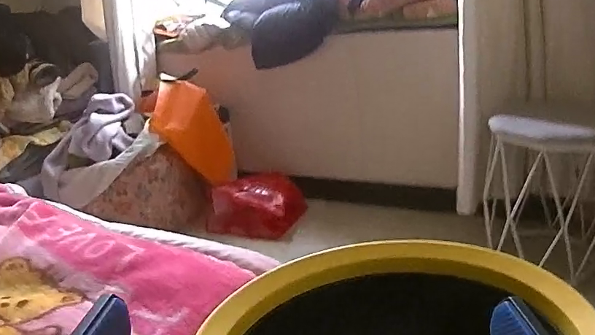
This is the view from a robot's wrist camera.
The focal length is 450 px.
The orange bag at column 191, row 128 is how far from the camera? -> The camera is 1586 mm from the orange bag at column 191, row 128.
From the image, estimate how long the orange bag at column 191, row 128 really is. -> 423 mm end to end.
